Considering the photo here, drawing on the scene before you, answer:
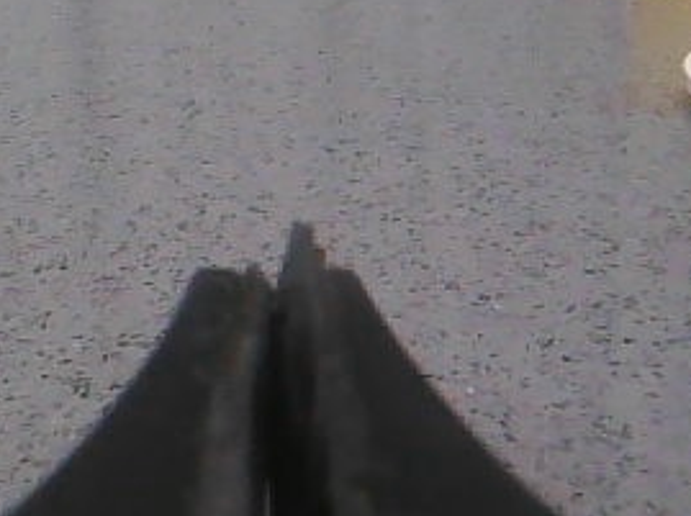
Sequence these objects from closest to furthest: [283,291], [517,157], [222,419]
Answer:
1. [222,419]
2. [283,291]
3. [517,157]

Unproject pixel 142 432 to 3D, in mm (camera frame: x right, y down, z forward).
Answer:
(-14, 12, 89)

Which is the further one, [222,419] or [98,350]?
[98,350]

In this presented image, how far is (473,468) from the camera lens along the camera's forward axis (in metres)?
0.086

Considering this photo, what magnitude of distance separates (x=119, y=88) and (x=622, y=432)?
0.882 ft

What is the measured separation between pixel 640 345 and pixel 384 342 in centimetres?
21.8

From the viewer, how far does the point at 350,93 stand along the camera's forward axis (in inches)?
18.39

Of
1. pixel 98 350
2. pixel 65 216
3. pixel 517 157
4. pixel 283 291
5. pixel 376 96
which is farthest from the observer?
pixel 376 96

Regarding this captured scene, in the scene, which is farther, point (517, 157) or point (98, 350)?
point (517, 157)

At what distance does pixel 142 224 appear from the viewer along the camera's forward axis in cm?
37.5

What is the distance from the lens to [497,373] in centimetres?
30.1

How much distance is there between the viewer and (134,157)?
420 mm

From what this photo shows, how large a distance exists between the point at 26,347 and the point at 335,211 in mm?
104

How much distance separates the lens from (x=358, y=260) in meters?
0.352

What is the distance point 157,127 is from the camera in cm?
44.3

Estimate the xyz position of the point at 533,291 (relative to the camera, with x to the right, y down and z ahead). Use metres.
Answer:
(0.048, 0.008, 0.334)

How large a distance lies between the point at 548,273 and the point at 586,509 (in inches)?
3.68

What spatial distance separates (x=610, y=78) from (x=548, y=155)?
7.8 cm

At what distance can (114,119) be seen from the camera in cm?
45.2

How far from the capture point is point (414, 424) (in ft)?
0.299

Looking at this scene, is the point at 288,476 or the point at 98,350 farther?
the point at 98,350

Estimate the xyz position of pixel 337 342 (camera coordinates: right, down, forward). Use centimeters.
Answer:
(-0.1, 0.7, 10.2)

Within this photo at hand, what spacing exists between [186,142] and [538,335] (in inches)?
6.43
